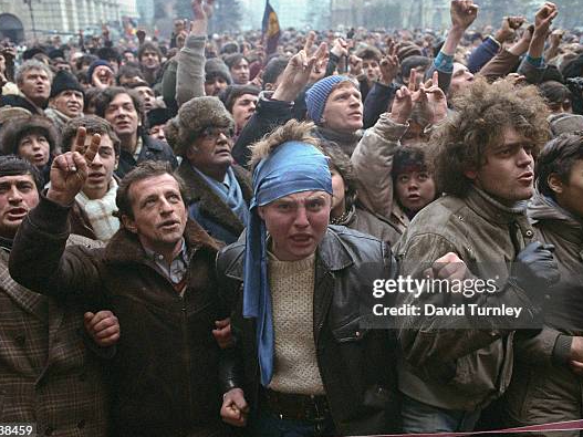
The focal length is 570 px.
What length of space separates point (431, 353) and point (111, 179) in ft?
8.34

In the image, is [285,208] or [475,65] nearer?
[285,208]

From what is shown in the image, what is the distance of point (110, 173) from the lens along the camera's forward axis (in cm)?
378

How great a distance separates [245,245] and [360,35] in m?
20.3

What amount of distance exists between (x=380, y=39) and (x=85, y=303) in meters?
20.2

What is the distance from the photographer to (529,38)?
4.84m

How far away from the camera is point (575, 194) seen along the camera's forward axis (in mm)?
2456

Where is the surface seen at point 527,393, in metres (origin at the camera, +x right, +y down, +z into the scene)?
(1.01, 0.75, 2.41)

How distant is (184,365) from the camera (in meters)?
2.46

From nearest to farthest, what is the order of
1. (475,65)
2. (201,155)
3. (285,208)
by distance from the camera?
(285,208)
(201,155)
(475,65)

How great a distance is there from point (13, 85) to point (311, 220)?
21.9ft

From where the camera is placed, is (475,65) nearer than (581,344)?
No

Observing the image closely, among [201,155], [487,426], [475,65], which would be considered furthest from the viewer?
[475,65]

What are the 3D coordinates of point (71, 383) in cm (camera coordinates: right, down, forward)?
(-95, 71, 247)

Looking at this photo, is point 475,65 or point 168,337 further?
point 475,65

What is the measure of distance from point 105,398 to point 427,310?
4.97 ft

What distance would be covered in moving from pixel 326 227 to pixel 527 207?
91cm

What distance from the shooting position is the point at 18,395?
7.87 feet

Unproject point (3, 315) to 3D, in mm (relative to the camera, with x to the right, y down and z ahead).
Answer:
(-1203, 407, 2389)

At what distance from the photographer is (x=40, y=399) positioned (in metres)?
2.40

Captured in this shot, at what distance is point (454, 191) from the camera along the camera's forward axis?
2375 mm

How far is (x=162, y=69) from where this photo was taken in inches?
383

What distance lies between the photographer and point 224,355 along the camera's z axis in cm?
254
